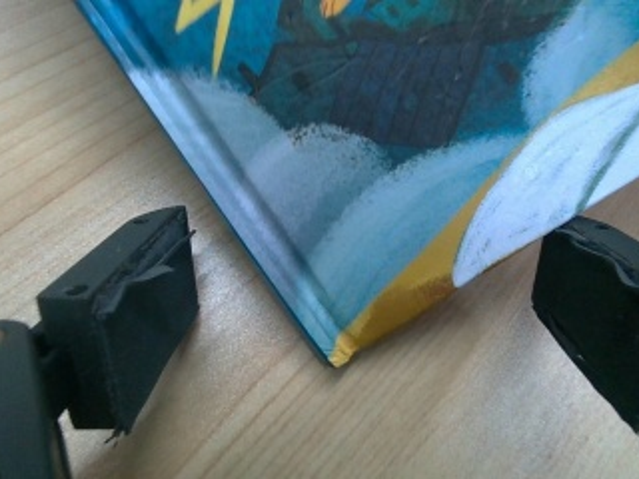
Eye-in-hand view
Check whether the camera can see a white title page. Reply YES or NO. NO
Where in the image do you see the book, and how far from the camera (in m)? [394, 170], 0.092 metres
